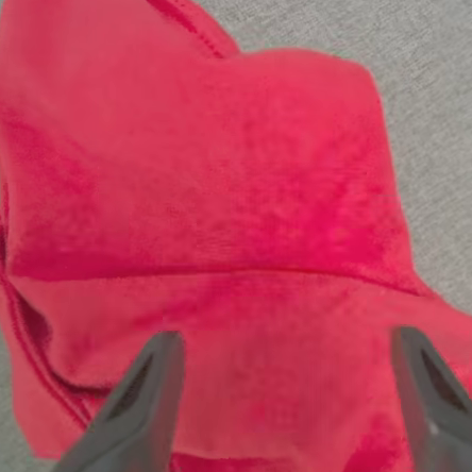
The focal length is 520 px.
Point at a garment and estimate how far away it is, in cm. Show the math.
Position in the image: (197, 219)
Edge pixels: (15, 415), (403, 218)
Size in pixels = sqrt((403 - 15)^2 + (415 - 218)^2) = 435 px
True size ≈ 14.4 cm
Depth = focal length * true size / size in pixels = 520 * 14.4 / 435 = 17.2 cm
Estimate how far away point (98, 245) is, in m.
0.158
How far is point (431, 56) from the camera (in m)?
0.205
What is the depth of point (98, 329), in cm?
15.4
